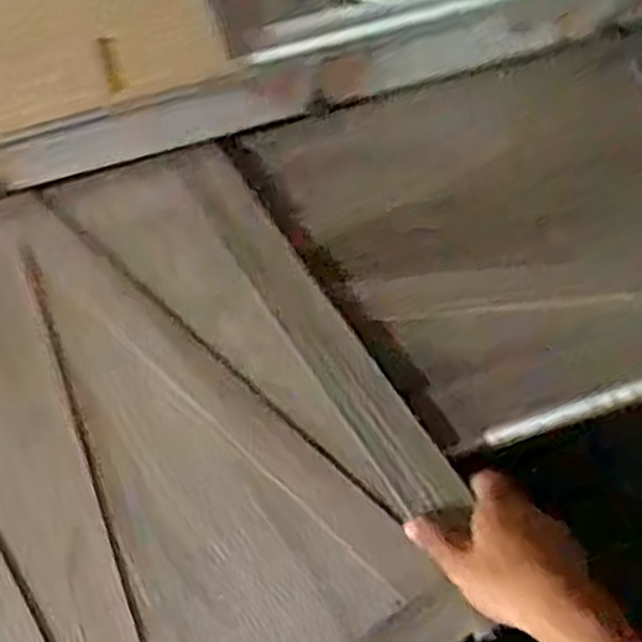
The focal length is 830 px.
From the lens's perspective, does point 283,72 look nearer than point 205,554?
No

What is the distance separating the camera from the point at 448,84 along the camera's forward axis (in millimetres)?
777

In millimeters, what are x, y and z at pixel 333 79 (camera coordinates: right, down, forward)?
(11, -221, 783)

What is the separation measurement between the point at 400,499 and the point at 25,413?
0.322 meters

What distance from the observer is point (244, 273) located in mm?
737

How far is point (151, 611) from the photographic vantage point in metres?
0.620

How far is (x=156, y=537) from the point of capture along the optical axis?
0.644 meters

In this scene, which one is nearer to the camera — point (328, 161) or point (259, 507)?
point (259, 507)

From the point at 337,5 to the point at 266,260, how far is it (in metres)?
0.252

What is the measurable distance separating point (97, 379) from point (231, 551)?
0.190 m

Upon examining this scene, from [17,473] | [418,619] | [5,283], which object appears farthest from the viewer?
[5,283]

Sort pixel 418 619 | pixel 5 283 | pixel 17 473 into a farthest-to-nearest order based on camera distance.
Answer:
pixel 5 283
pixel 17 473
pixel 418 619

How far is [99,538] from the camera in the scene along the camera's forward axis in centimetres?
64.4

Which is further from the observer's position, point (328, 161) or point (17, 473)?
point (328, 161)

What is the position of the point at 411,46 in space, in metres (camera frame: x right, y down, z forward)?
(0.081, -0.246, 0.769)

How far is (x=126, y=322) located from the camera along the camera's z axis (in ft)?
2.374

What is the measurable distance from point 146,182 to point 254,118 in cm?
11.7

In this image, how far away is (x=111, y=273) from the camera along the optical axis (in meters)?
0.746

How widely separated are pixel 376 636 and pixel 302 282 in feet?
1.007

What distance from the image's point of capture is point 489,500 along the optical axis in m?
0.602

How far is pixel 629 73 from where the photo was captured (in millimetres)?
913

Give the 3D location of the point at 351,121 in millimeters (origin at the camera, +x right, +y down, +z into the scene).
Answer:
(29, -186, 797)

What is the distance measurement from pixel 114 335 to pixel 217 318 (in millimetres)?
91
